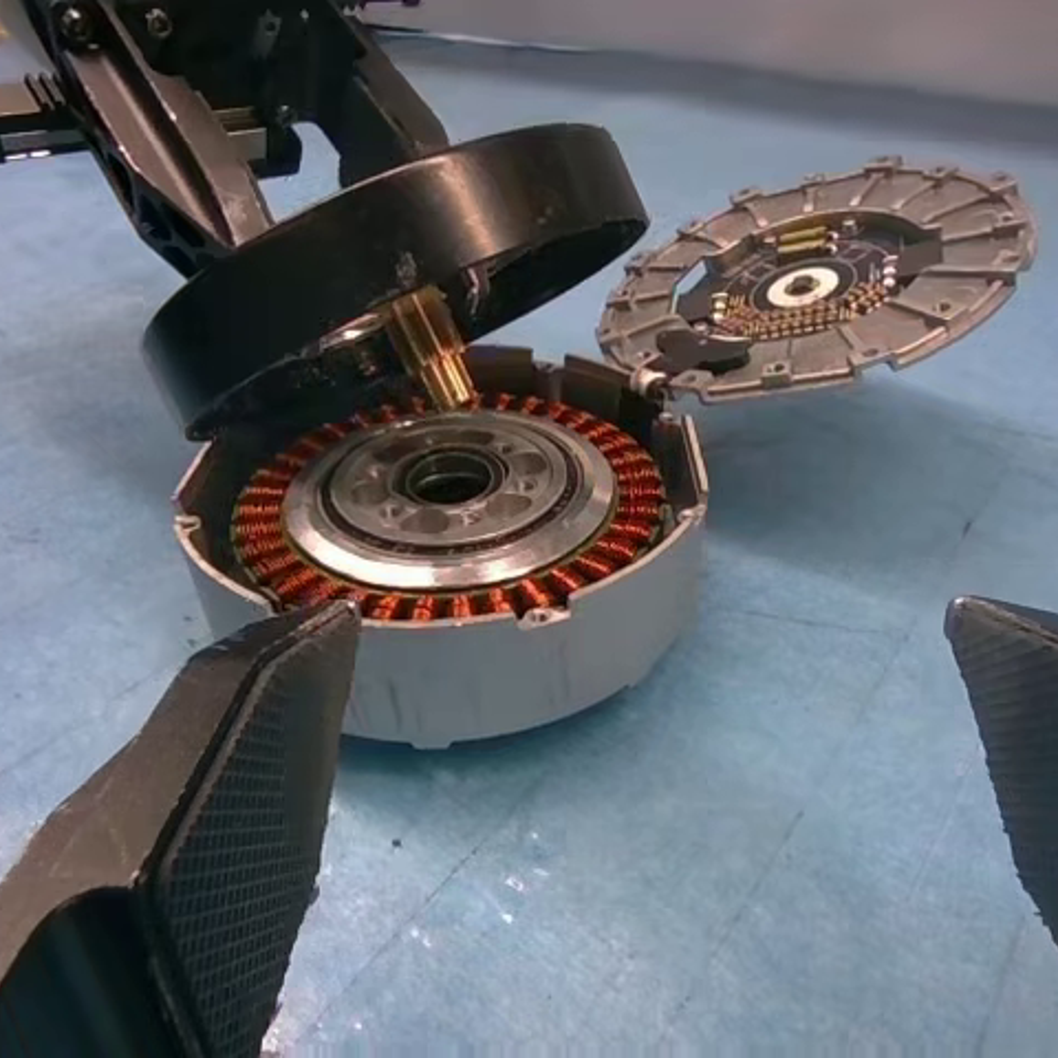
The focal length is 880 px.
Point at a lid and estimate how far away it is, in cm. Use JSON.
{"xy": [834, 276], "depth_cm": 20.3}
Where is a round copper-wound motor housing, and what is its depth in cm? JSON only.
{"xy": [446, 673], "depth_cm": 12.8}
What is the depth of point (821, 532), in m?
0.195
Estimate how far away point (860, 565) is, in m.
0.185
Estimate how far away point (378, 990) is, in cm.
11.7
